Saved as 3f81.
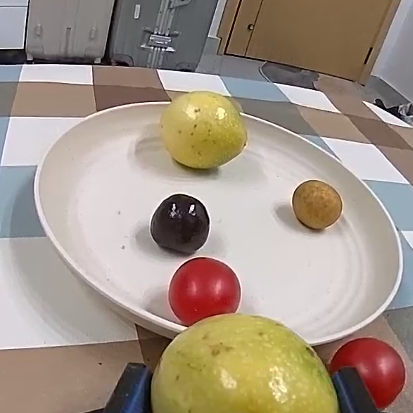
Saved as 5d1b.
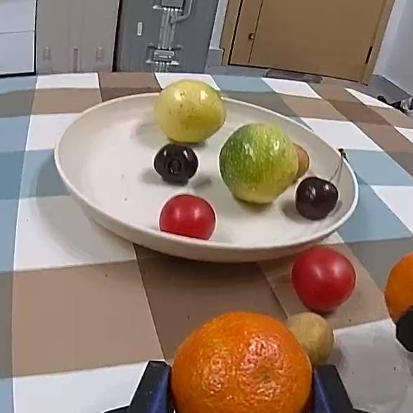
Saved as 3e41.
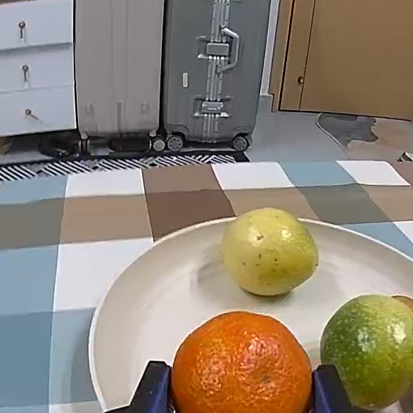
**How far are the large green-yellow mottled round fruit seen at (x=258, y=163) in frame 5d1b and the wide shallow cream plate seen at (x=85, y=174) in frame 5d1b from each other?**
My estimate is 0.111 metres.

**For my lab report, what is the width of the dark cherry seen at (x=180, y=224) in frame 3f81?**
Somewhere near 0.027 metres.

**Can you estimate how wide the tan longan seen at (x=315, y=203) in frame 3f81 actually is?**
Just about 0.031 metres.

